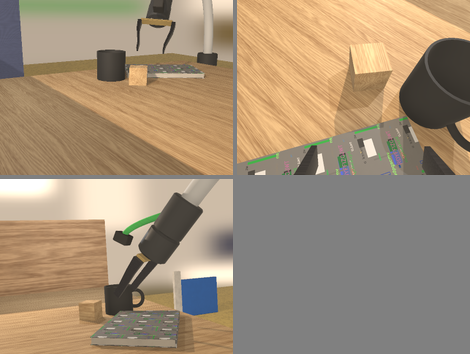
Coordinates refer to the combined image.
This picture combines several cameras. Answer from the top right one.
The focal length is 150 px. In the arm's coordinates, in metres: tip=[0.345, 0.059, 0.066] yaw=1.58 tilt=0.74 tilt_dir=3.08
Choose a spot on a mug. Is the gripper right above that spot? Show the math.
Mug: pixel (432, 96)
Going straight down, the gripper lands at: (361, 160)
Gap right in the image ≈ 0.066 m
Gap up in the image ≈ 0.055 m
Image right, in the arm's axes = (cos(yaw), sin(yaw)) = (cos(1.58), sin(1.58)) = (-0.009, 1.000)
Image up, in the arm's axes = (-sin(yaw), cos(yaw)) = (-1.000, -0.009)
Move = gap right × image right + gap up × image up = 0.066 × (-0.009, 1.000) + 0.055 × (-1.000, -0.009) = (-0.056, 0.066) m
Target = tip + move = (0.345, 0.059) + (-0.056, 0.066) = (0.289, 0.125) m
Length of the move = √((-0.056)² + 0.066²) = 0.087 m
Lined up (within 0.02 m)? 0.087 ≥ 0.02, so no
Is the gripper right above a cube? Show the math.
Cube: pixel (369, 66)
Going straight down, the gripper lands at: (361, 160)
Gap right in the image ≈ 0.007 m
Gap up in the image ≈ 0.102 m
Image right, in the arm's axes = (cos(yaw), sin(yaw)) = (cos(1.58), sin(1.58)) = (-0.009, 1.000)
Image up, in the arm's axes = (-sin(yaw), cos(yaw)) = (-1.000, -0.009)
Move = gap right × image right + gap up × image up = 0.007 × (-0.009, 1.000) + 0.102 × (-1.000, -0.009) = (-0.102, 0.006) m
Target = tip + move = (0.345, 0.059) + (-0.102, 0.006) = (0.243, 0.065) m
Length of the move = √((-0.102)² + 0.006²) = 0.102 m
Lined up (within 0.02 m)? 0.102 ≥ 0.02, so no
